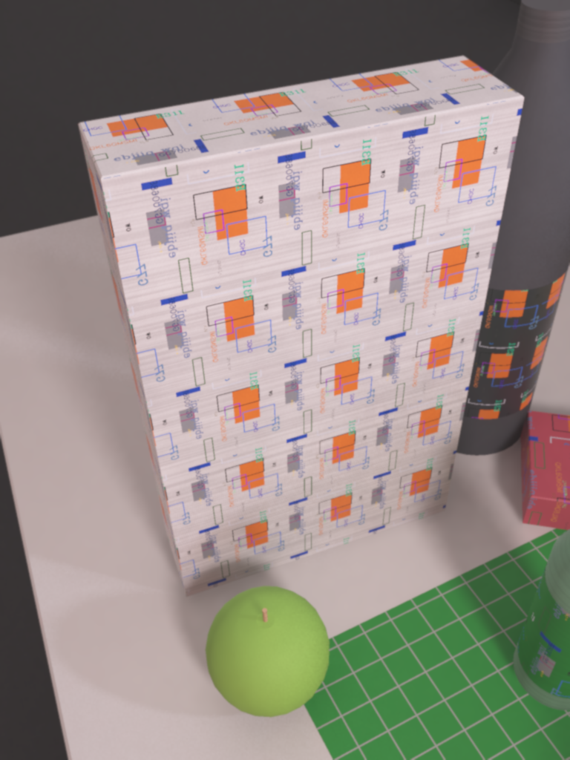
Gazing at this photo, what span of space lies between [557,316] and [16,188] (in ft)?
5.91

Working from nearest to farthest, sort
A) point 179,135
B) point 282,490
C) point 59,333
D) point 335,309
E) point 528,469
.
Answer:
1. point 179,135
2. point 335,309
3. point 282,490
4. point 528,469
5. point 59,333

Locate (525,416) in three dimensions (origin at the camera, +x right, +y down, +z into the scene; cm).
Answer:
(18.2, 2.8, 58.5)

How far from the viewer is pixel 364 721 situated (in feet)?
1.45

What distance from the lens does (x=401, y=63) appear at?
8.933 ft

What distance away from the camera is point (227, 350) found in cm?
37.9

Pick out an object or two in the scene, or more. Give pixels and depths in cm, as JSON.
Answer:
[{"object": "box", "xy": [303, 300], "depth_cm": 37.6}]

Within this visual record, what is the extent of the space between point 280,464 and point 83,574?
0.17 m

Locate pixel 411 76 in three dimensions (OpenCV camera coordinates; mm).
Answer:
(59, -143, 363)

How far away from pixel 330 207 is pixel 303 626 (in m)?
0.23

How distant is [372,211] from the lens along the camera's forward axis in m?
0.36

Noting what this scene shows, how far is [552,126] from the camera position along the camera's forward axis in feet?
1.39

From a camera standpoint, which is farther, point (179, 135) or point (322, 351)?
point (322, 351)

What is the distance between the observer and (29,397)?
646 mm

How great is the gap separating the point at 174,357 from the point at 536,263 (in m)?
0.24

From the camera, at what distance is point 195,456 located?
1.378ft

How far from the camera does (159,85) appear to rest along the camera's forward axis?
2.63 metres

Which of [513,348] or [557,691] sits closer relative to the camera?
[557,691]
